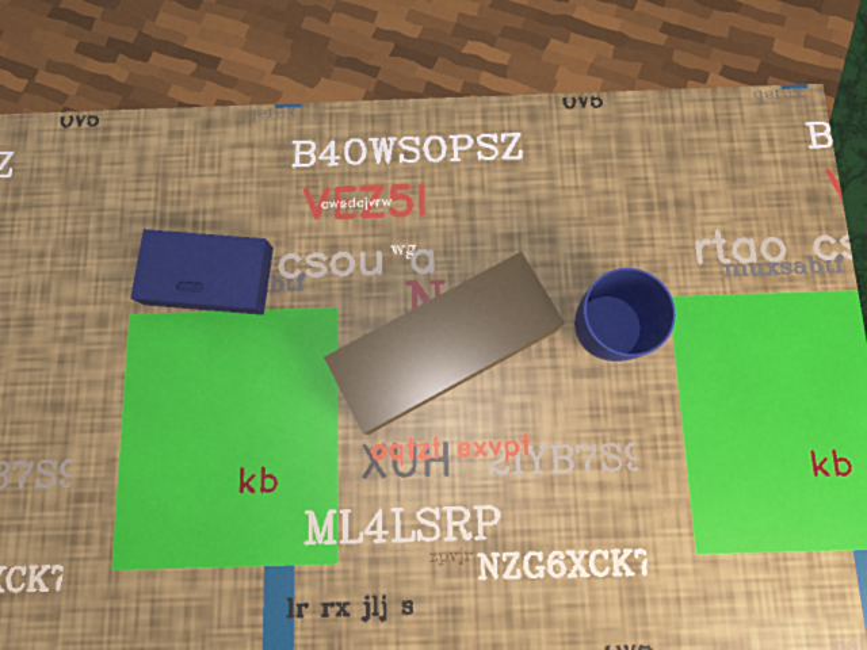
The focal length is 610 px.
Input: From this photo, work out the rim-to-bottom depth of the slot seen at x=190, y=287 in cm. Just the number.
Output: 0.3
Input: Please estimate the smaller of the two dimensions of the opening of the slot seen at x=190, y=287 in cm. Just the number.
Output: 0.7
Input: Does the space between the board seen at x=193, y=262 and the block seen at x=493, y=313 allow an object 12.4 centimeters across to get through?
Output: Nope
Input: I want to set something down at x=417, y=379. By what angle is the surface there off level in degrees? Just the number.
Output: 0
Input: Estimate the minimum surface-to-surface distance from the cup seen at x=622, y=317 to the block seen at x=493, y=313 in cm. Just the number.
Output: 0.7
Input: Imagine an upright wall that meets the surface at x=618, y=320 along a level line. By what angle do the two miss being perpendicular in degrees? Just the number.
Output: 0
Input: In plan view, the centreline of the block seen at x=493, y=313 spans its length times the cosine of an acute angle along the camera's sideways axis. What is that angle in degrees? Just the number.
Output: 29
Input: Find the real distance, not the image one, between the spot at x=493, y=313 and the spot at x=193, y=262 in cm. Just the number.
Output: 19.8
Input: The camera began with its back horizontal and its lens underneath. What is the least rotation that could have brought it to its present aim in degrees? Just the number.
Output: 11
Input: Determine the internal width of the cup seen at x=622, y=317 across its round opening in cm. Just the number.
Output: 5.0
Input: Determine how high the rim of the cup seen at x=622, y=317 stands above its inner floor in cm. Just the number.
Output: 4.7
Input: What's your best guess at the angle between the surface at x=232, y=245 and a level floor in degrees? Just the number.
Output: 0
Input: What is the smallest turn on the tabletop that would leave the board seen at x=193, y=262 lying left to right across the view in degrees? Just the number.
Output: 5
